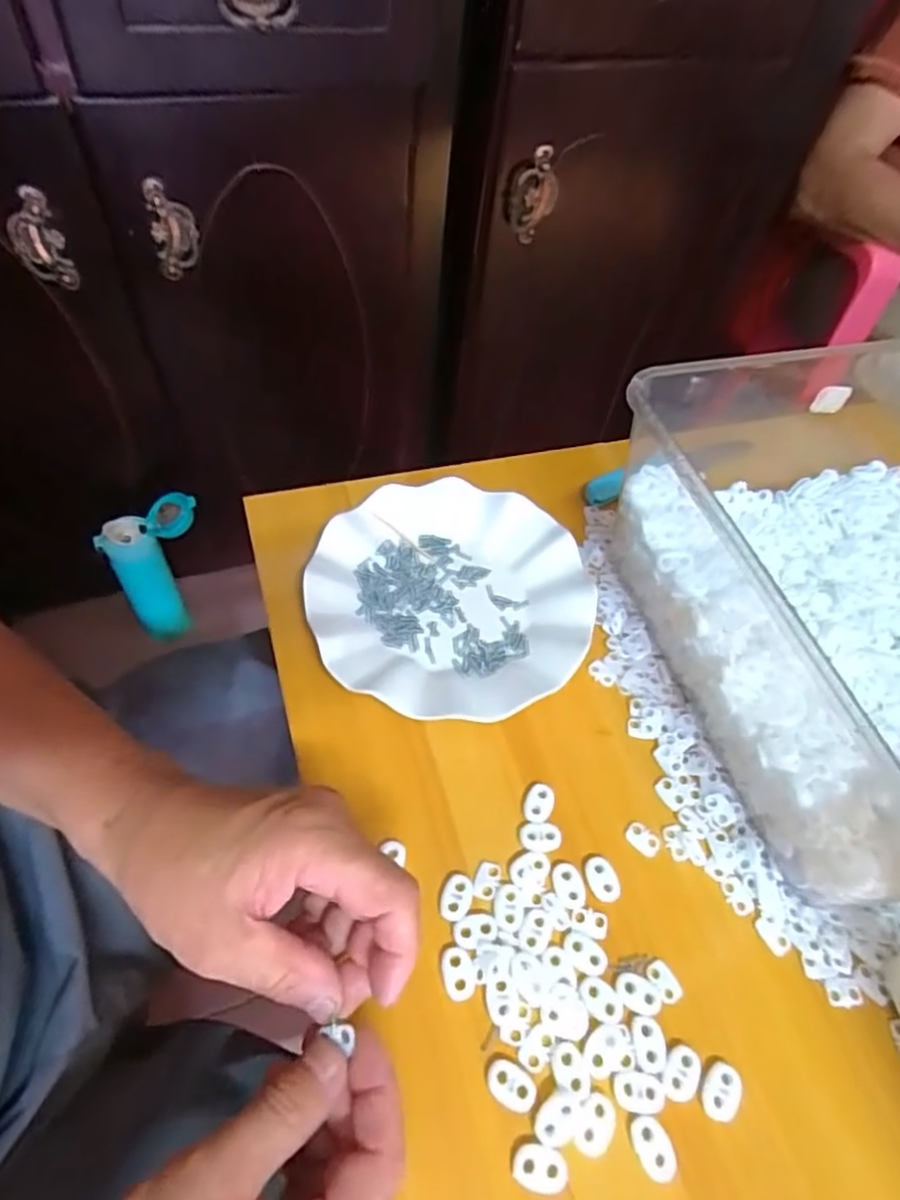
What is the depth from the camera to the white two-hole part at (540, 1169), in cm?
28.1
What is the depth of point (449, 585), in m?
0.423
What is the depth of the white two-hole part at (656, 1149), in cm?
28.9
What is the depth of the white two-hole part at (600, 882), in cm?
35.3
